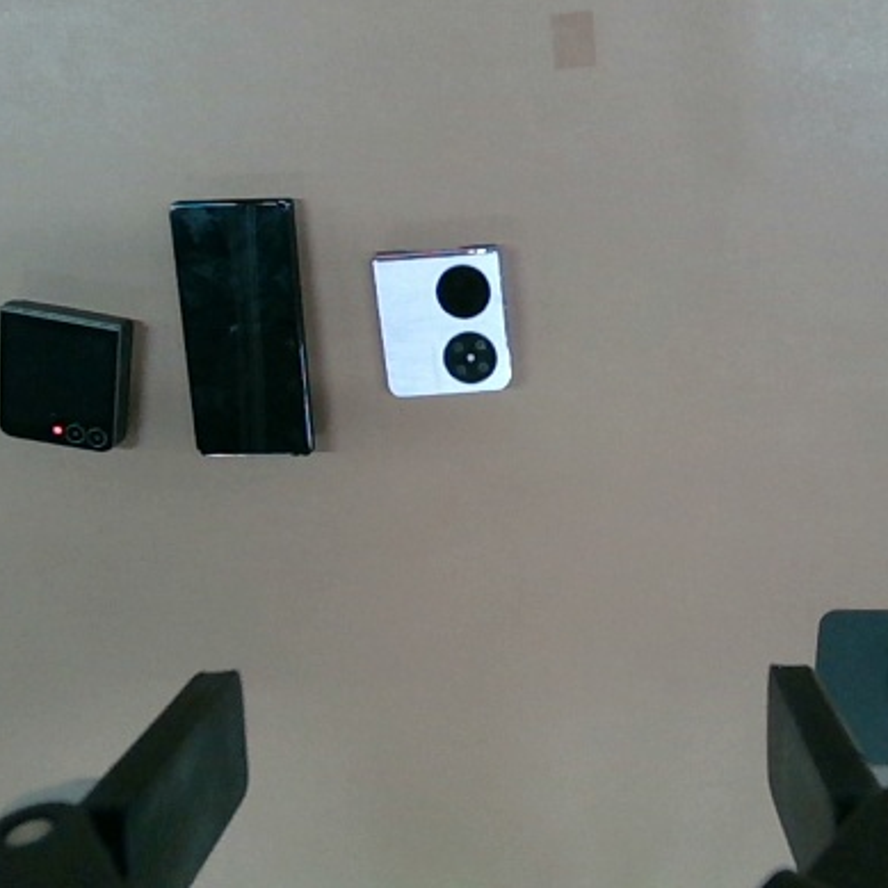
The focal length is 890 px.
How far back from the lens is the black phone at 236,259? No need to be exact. 0.52 metres.
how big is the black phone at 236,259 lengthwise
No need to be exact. 0.15 metres.
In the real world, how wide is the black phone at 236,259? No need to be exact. 0.07 metres.
